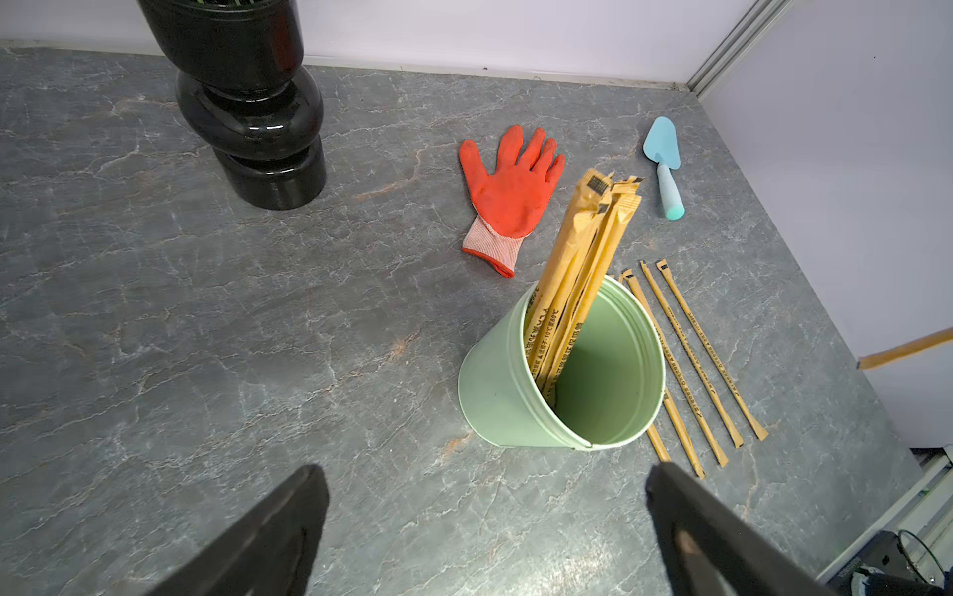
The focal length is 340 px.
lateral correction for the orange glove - right
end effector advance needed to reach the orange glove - 0.371m
